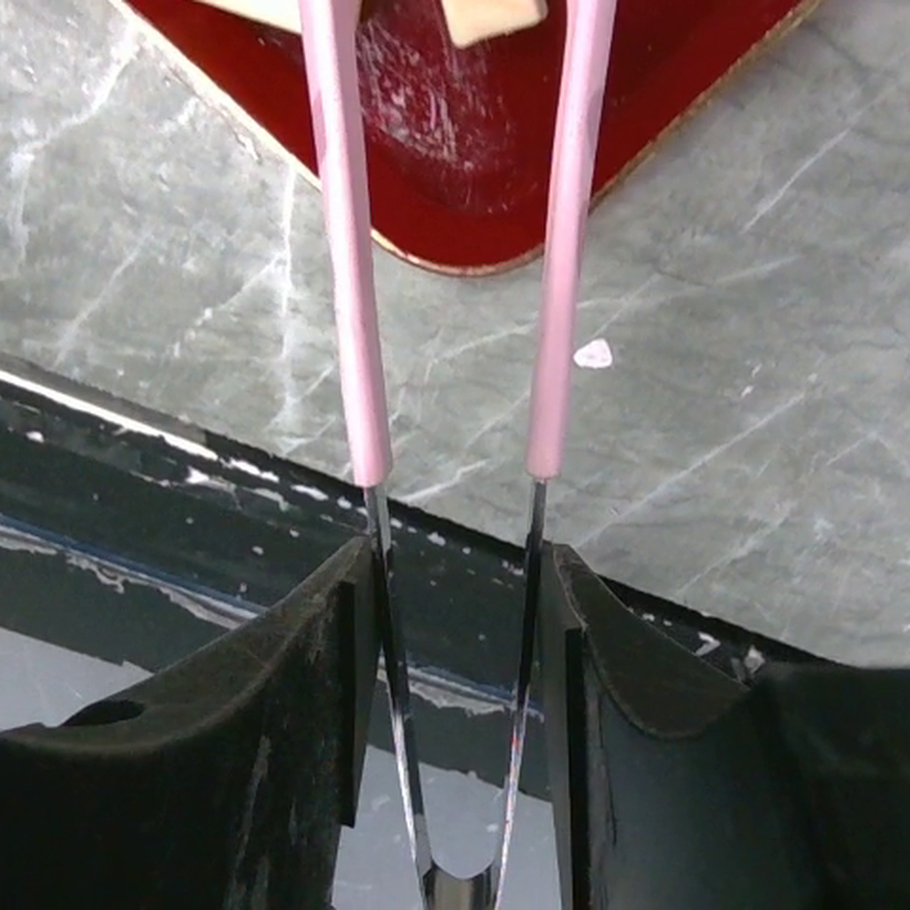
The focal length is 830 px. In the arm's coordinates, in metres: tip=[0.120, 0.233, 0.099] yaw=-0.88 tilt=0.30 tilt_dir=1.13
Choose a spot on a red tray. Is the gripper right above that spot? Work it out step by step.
Red tray: pixel (457, 105)
Where the gripper would land: (517, 332)
Error right in the image ≈ -0.014 m
Error up in the image ≈ 0.058 m
Image right, in the arm's axes = (cos(yaw), sin(yaw)) = (cos(-0.88), sin(-0.88)) = (0.637, -0.771)
Image up, in the arm's axes = (-sin(yaw), cos(yaw)) = (0.771, 0.637)
Move = error right × image right + error up × image up = -0.014 × (0.637, -0.771) + 0.058 × (0.771, 0.637) = (0.036, 0.048) m
Target = tip + move = (0.120, 0.233) + (0.036, 0.048) = (0.156, 0.281) m
Length of the move = √(0.036² + 0.048²) = 0.060 m
Lined up (within 0.02 m)? 0.060 ≥ 0.02, so no
